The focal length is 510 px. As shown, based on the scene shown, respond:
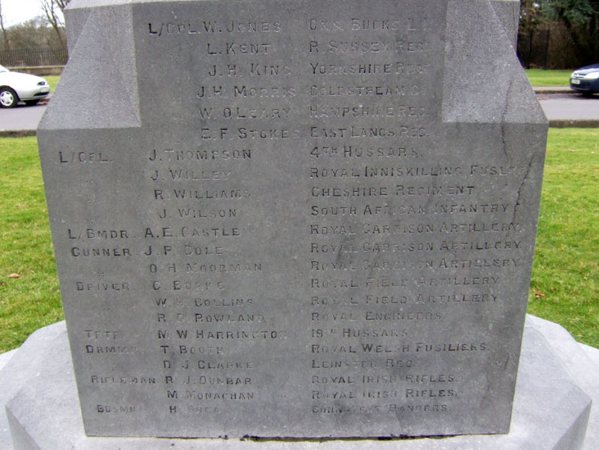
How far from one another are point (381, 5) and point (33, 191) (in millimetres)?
7636

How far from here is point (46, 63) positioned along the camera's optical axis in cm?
3483

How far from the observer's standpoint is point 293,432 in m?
2.80

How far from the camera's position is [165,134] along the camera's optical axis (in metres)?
2.40

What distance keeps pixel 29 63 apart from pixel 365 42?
3865cm

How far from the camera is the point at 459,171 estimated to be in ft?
8.08

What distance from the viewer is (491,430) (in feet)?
9.16

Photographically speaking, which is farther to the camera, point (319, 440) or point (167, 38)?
point (319, 440)

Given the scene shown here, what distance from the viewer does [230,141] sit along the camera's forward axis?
94.9 inches

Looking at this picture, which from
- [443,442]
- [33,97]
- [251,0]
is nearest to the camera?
[251,0]

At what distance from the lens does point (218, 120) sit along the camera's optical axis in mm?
2386

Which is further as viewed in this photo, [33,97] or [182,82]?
[33,97]

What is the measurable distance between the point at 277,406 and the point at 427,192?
55.6 inches

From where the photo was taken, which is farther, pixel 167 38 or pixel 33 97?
pixel 33 97

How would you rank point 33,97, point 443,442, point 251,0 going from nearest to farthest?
1. point 251,0
2. point 443,442
3. point 33,97

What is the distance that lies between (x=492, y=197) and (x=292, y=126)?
1040mm

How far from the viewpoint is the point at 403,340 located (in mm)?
2712

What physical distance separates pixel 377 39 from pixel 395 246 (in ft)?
3.26

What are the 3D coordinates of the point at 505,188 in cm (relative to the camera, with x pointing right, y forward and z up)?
(101, 248, 18)

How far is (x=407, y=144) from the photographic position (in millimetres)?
2422

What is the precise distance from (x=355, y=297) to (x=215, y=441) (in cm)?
111

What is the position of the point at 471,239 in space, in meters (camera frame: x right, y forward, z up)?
(0.87, 2.56, -0.07)

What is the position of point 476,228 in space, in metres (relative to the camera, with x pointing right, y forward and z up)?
(0.89, 2.54, -0.02)
